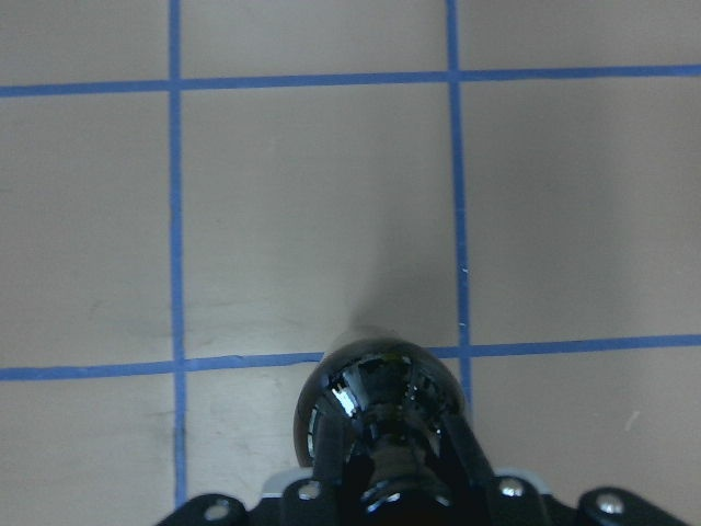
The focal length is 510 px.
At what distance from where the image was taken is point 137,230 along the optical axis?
429mm

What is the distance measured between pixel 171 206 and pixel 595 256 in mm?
367

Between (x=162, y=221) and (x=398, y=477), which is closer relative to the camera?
(x=398, y=477)

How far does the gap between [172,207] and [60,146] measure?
0.109 meters

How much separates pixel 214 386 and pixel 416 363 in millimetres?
271

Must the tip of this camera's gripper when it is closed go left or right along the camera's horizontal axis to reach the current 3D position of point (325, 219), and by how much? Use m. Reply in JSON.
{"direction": "left", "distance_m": 0.037}

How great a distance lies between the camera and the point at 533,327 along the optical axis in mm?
435

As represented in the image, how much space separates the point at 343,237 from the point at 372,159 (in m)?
0.072

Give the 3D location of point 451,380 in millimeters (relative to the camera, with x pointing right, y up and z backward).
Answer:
(40, -49, -210)

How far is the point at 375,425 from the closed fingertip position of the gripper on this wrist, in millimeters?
11

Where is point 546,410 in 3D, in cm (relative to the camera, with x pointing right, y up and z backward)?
(16.3, -12.7, -43.3)

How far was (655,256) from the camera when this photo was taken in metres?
0.440

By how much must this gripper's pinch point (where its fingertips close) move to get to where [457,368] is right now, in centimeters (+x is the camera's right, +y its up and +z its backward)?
(7.5, -3.2, -27.1)

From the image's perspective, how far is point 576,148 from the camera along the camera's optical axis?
442mm

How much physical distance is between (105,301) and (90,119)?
0.156 meters

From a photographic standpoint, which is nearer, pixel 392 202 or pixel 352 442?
pixel 352 442

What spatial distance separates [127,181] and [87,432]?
21.3 cm

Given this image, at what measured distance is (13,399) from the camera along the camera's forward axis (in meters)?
0.421

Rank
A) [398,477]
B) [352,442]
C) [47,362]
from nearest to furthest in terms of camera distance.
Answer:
[398,477] → [352,442] → [47,362]

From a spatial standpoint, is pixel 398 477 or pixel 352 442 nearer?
pixel 398 477

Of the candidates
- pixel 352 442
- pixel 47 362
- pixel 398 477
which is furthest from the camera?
pixel 47 362

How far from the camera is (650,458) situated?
433mm

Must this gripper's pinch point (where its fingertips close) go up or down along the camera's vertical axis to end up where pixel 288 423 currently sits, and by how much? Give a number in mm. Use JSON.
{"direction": "down", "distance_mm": 77}

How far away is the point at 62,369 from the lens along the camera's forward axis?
423mm

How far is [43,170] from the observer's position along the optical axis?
16.90 inches

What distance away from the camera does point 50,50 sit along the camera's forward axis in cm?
43.4

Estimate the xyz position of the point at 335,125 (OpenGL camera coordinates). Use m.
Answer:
(-0.017, 0.118, -0.437)
